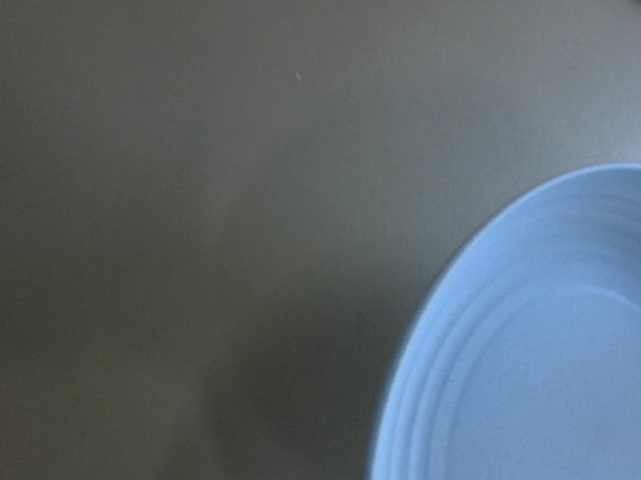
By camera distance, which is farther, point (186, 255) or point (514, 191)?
point (514, 191)

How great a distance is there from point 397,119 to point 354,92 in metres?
0.024

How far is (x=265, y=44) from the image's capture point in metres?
0.212

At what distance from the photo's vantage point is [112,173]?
0.633ft

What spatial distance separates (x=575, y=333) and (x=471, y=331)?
0.174 feet

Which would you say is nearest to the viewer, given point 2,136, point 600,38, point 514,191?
point 2,136

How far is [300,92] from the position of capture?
217 mm

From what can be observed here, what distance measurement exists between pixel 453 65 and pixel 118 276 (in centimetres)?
17.7

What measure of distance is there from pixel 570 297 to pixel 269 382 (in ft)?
0.411

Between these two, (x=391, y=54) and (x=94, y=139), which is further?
(x=391, y=54)

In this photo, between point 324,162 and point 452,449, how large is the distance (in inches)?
4.81

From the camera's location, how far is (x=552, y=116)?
0.867 ft

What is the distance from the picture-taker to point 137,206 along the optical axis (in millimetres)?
195

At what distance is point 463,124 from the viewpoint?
9.63 inches

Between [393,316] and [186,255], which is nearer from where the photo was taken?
[186,255]

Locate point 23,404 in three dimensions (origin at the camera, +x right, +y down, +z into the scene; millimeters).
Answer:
(-104, 58, 181)

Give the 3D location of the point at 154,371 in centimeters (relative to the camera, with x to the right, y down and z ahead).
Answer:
(-6.3, 5.0, 19.6)

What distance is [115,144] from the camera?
0.635ft

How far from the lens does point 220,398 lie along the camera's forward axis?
0.204 meters

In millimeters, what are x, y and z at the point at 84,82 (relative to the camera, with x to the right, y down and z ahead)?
(-87, -58, 190)

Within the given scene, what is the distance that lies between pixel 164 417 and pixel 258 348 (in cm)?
4.4

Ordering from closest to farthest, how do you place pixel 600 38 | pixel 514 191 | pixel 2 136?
pixel 2 136 → pixel 514 191 → pixel 600 38

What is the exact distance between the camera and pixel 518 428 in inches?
7.44
